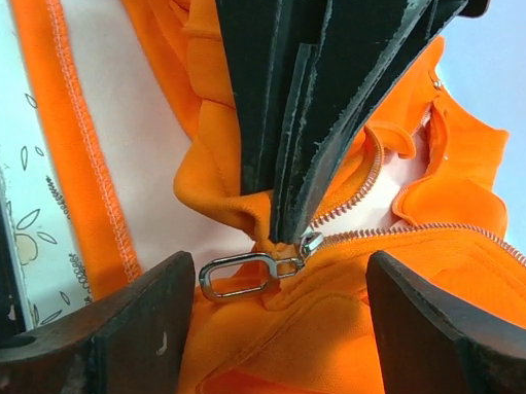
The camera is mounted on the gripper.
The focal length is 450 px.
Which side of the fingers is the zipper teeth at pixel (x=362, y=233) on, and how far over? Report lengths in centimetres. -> right by 3.0 centimetres
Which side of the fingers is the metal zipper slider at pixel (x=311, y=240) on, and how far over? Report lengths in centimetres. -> right by 1.1 centimetres
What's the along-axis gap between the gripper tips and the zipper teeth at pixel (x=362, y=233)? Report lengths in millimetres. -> 15 millimetres
